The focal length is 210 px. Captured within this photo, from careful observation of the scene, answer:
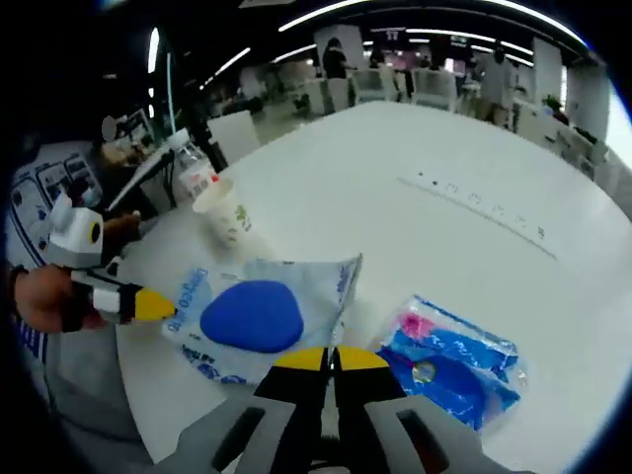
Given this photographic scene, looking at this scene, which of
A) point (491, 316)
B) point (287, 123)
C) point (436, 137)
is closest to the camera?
point (491, 316)

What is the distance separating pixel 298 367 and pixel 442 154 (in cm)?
45.6

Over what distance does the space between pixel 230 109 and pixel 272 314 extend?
497.6cm

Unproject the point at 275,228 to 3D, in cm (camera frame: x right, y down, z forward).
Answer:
(-7.4, -2.7, 30.0)

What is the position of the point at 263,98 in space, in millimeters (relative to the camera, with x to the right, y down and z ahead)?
(-1416, -3365, 3699)

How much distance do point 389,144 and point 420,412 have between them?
0.487 meters

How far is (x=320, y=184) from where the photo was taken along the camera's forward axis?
1.169ft

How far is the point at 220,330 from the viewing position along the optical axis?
172 mm

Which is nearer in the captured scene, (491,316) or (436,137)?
(491,316)

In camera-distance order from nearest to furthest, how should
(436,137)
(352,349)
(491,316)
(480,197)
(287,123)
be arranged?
(352,349), (491,316), (480,197), (436,137), (287,123)

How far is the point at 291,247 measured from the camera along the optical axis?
10.52 inches

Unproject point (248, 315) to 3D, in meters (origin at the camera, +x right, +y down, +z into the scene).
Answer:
(-0.072, 0.063, 0.179)

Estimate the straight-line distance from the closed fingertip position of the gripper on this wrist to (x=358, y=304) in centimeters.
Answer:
7.4

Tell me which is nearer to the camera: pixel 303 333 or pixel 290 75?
pixel 303 333

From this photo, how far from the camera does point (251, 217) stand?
1.090ft

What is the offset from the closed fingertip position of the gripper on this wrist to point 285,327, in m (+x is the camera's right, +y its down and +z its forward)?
(-0.045, 0.013, 0.040)

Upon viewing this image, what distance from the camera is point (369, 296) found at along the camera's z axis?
202mm

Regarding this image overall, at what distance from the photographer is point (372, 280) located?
213 mm

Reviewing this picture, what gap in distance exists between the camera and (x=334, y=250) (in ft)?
0.821

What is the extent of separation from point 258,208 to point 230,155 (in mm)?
1738

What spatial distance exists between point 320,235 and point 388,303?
0.126 meters

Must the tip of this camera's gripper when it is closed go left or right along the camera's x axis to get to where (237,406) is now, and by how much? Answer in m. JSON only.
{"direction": "left", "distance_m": 0.039}

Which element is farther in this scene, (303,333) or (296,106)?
(296,106)

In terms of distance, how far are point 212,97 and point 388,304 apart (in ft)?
16.438

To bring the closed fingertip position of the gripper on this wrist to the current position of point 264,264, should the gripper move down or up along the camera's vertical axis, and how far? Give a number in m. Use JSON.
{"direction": "up", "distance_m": 0.036}

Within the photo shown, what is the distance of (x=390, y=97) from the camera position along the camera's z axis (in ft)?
6.520

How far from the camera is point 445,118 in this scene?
1.744 feet
